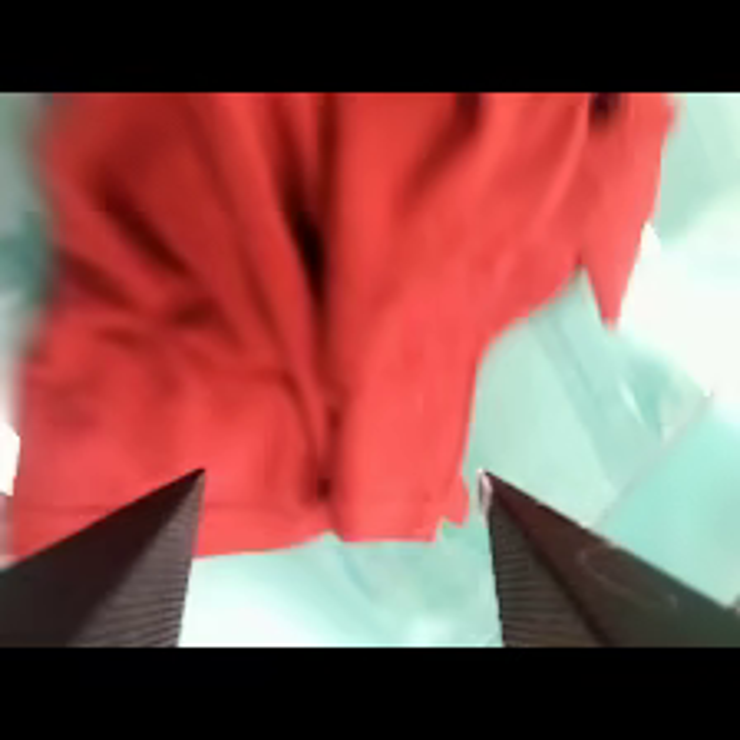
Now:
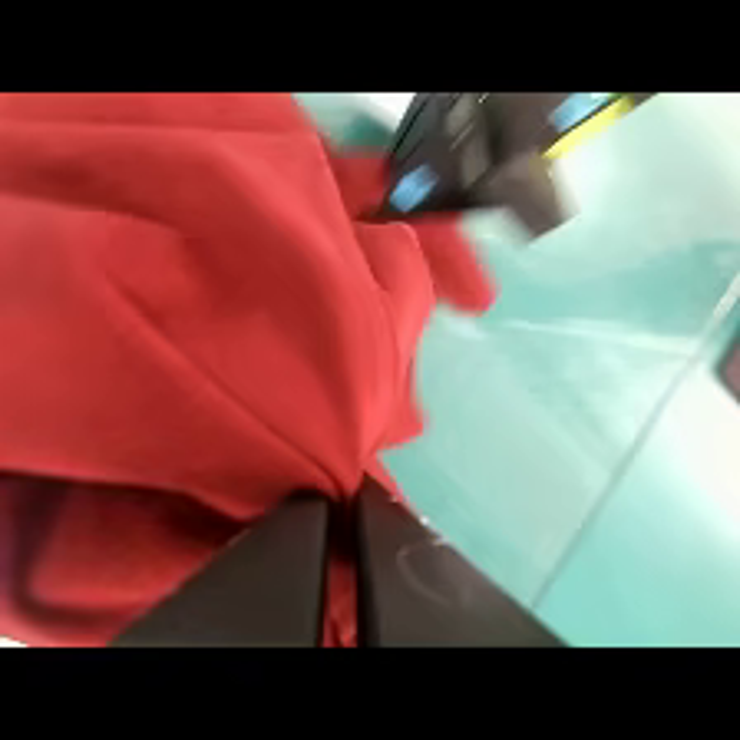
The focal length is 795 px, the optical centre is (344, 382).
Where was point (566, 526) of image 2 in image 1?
[641, 438]
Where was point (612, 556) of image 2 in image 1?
[675, 473]
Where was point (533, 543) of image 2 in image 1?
[604, 455]
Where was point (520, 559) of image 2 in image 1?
[587, 473]
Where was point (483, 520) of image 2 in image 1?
[562, 427]
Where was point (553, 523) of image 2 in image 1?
[630, 434]
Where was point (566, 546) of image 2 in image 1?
[635, 460]
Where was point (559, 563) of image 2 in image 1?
[624, 478]
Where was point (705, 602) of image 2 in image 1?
out of view
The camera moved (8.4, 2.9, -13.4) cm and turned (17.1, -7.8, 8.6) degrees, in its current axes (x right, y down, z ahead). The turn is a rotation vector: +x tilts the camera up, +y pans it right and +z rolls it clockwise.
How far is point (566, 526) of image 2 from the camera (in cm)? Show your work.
Same point in image 1: (641, 438)
Lens distortion: small
Without the rotation = (641, 438) rotated by (-17.1, 7.8, -8.6) degrees = (821, 639)
Parallax in x = 821 − 566 = 255 px
Pixels from centre = 821 − 344 = 477 px
Depth = (focal length × move right − pixels from centre × move ahead) ÷ parallax = (795 × 8.4 − 477 × (-13.4)) ÷ 255 = (6678 − (-6391.8)) ÷ 255 = 13069.8 ÷ 255 = 51.3 cm
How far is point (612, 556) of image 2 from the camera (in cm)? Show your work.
Same point in image 1: (675, 473)
Lens distortion: small
Without the rotation = (675, 473) rotated by (-17.1, 7.8, -8.6) degrees = (874, 676)
Parallax in x = 874 − 612 = 262 px
Pixels from centre = 874 − 344 = 530 px
Depth = (focal length × move right − pixels from centre × move ahead) ÷ parallax = (795 × 8.4 − 530 × (-13.4)) ÷ 262 = (6678 − (-7102)) ÷ 262 = 13780 ÷ 262 = 52.6 cm
